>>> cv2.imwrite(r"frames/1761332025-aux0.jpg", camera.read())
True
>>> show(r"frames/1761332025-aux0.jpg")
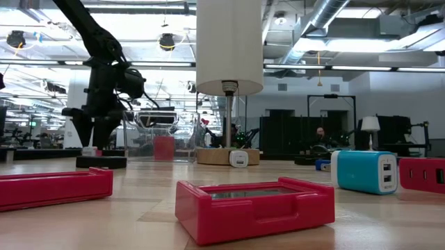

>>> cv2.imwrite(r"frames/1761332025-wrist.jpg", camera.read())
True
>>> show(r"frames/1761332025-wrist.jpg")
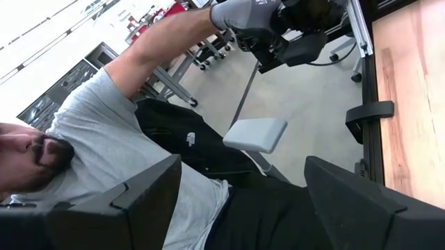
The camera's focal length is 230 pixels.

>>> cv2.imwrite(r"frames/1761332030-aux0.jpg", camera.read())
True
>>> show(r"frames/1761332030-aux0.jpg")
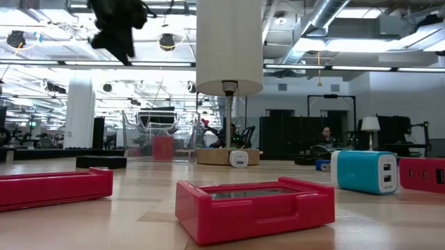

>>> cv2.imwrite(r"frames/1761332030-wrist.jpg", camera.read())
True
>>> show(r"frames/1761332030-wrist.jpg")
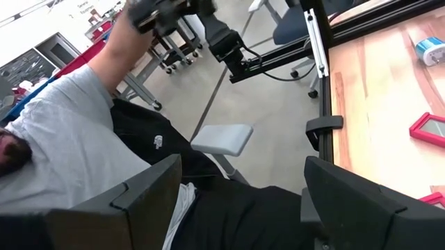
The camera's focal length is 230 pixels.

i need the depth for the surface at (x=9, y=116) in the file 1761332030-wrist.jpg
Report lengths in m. Around 2.08 metres.
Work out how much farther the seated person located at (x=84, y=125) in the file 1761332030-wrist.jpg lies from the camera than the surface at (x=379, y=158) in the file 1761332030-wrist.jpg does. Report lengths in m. By about 0.22 metres.
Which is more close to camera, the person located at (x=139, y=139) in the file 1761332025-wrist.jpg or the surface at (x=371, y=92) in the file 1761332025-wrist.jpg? Pretty sure it's the surface at (x=371, y=92) in the file 1761332025-wrist.jpg.
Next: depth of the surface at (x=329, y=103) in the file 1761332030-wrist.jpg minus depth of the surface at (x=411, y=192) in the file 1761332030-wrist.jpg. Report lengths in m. Something like 0.17 metres.
